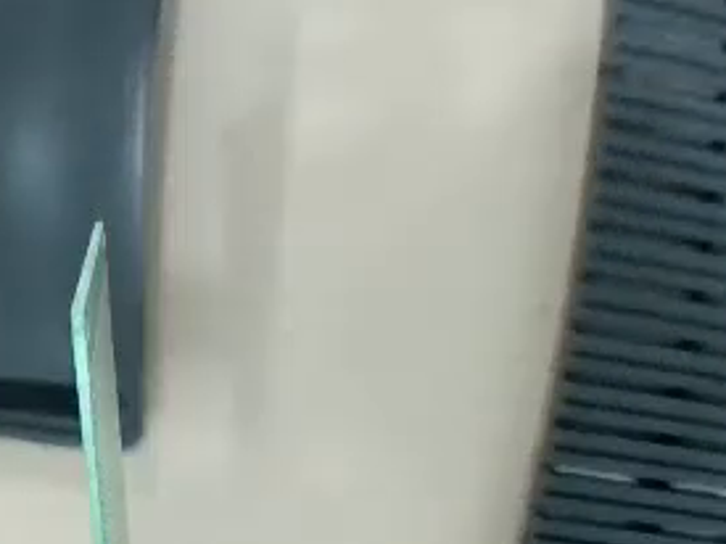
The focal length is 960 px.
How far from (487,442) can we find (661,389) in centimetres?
6.4

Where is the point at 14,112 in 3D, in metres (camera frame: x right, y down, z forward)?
(-0.117, -0.058, 0.311)

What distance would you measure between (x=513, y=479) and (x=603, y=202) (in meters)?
0.103

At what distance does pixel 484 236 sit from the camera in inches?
12.47

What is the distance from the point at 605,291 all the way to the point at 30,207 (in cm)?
19.3

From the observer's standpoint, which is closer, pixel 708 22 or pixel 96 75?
pixel 708 22

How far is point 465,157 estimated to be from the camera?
1.024ft

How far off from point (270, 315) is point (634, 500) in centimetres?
13.8

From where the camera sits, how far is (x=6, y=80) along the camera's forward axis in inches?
12.18

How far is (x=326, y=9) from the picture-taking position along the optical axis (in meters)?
0.306

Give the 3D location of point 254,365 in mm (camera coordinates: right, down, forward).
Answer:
(-37, 32, 326)

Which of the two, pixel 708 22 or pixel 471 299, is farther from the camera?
pixel 471 299

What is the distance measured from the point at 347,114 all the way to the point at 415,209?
3.8 centimetres

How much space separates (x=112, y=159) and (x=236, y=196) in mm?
43

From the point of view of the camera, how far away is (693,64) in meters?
0.286

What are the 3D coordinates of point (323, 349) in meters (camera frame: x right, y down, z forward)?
(-0.013, 0.026, 0.324)

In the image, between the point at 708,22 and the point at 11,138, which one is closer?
the point at 708,22

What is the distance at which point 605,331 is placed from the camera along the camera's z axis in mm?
302

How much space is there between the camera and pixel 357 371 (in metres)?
0.325

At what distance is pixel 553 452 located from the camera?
0.308 meters

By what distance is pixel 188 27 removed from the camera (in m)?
0.307
